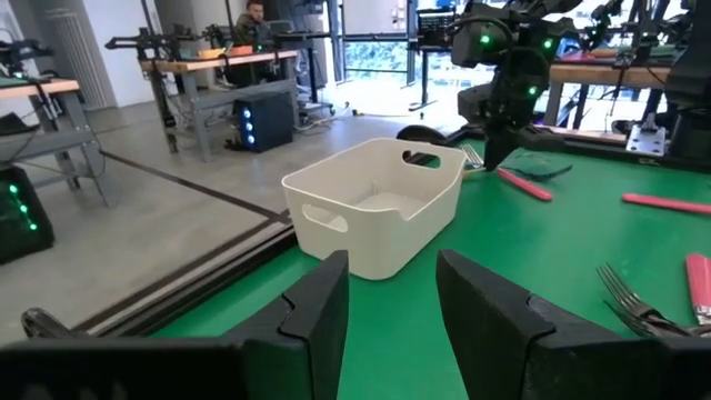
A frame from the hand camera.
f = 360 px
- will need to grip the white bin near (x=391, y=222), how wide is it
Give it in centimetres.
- approximately 21.3 cm
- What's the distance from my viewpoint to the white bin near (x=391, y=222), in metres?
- approximately 0.321 m
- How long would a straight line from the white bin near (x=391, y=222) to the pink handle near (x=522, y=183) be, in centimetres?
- approximately 29.3 cm
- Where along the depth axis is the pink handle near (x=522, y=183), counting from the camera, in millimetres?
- approximately 522 mm
